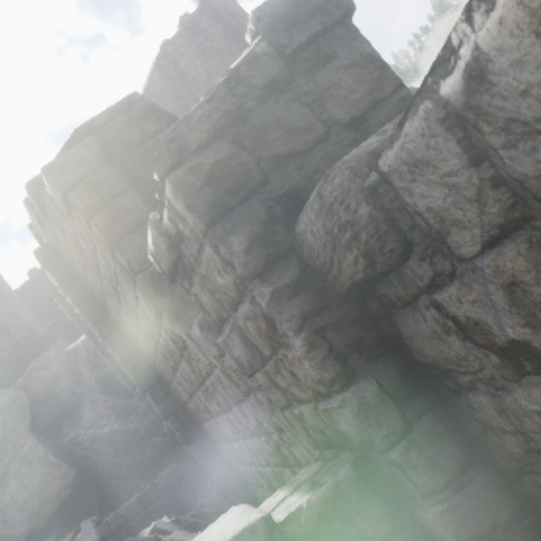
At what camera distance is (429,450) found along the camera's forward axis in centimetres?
297

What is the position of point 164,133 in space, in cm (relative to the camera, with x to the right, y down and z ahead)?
(-139, -167, 819)

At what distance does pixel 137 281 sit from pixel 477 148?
5.60 metres

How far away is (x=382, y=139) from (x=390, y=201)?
11.1 inches

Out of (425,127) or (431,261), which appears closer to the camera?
(425,127)

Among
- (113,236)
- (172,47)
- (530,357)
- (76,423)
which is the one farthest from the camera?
(172,47)

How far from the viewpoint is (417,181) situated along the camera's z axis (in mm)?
2207

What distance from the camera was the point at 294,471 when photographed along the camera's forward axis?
23.0 feet

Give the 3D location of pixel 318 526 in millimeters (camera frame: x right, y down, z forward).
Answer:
(244, 1314, 3086)

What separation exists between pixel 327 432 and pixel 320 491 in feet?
1.57

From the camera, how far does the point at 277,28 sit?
341 centimetres

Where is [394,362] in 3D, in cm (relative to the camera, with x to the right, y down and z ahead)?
(57, 46, 306)

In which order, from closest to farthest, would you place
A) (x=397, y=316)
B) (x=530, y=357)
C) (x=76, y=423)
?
(x=530, y=357) → (x=397, y=316) → (x=76, y=423)

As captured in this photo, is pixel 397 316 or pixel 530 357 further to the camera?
pixel 397 316

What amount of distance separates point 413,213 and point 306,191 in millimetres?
976

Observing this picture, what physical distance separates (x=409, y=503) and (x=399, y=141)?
1893 mm

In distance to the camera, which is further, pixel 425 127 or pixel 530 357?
pixel 530 357

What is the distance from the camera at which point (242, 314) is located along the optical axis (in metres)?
3.47

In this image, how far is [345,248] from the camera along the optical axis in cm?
269

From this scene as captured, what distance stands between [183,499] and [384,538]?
14.3 m

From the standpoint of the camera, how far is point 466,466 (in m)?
2.99

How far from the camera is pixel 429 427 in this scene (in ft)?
9.85

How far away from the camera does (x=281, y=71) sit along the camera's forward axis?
11.1 feet
